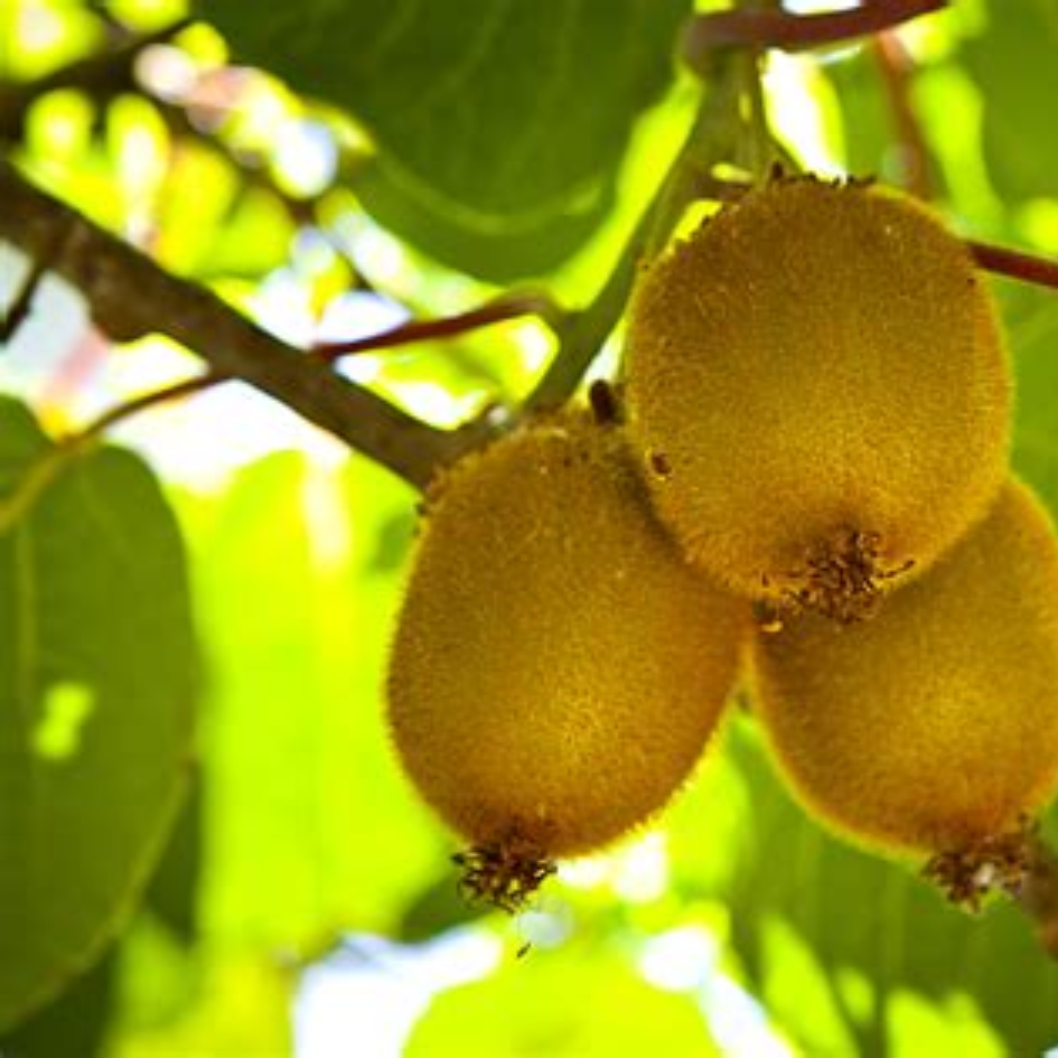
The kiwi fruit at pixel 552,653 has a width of 43 mm.
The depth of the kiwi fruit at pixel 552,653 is 423 mm.
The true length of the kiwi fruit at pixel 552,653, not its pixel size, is 62 mm.
